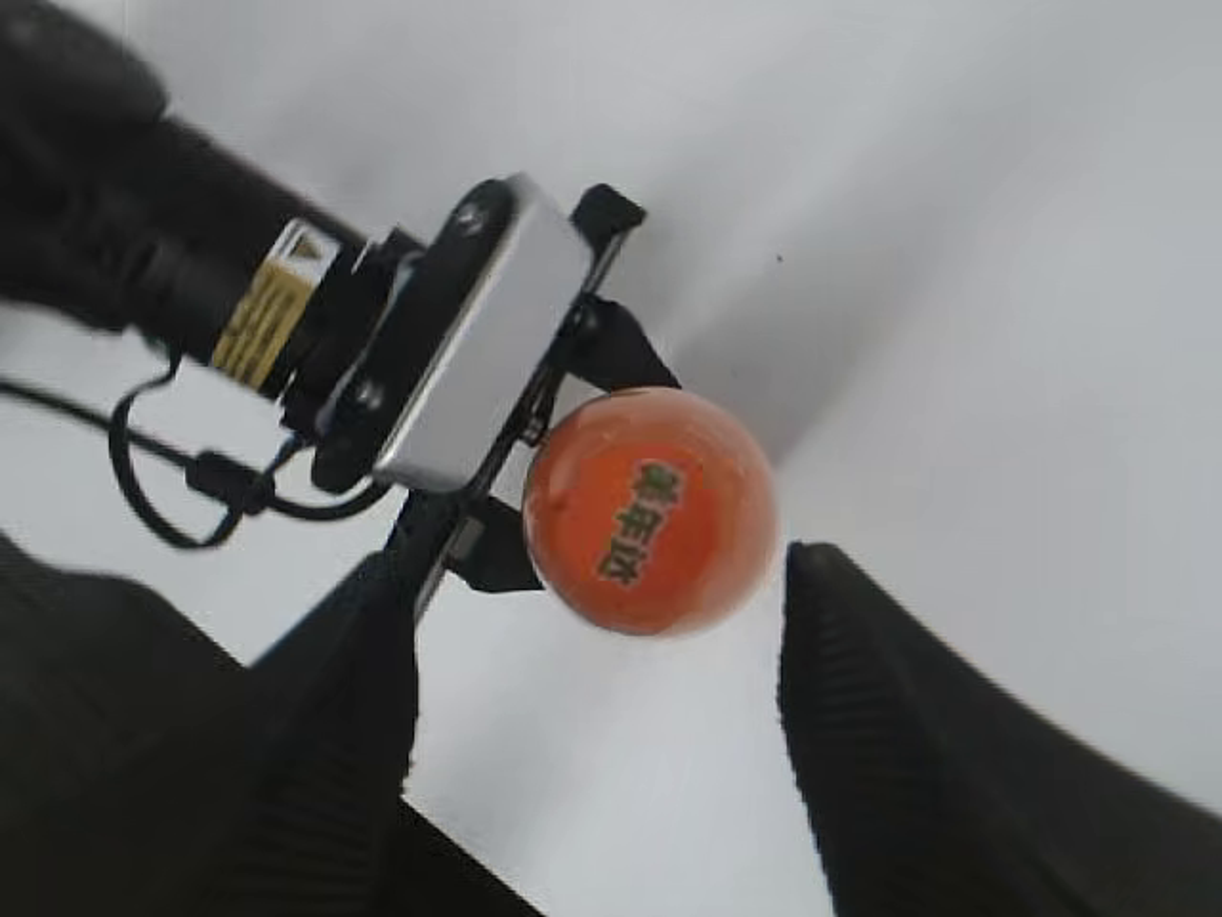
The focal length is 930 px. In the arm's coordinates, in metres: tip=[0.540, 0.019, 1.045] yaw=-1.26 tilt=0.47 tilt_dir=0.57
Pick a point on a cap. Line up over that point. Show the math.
Cap: pixel (650, 509)
Where the gripper would land: (634, 574)
Error right in the picture ≈ 0.004 m
Error up in the picture ≈ 0.011 m
Picture right, in the arm's axes = (cos(yaw), sin(yaw)) = (cos(-1.26), sin(-1.26)) = (0.306, -0.952)
Picture up, in the arm's axes = (-sin(yaw), cos(yaw)) = (0.952, 0.306)
Move = error right · picture right + error up · picture up = 0.004 · (0.306, -0.952) + 0.011 · (0.952, 0.306) = (0.012, 0.000) m
Target = tip + move = (0.540, 0.019) + (0.012, 0.000) = (0.552, 0.019) m
Distance to move = √(0.012² + 0.000²) = 0.012 m
Lined up to begin with (within 0.02 m)? 0.012 < 0.02, so yes
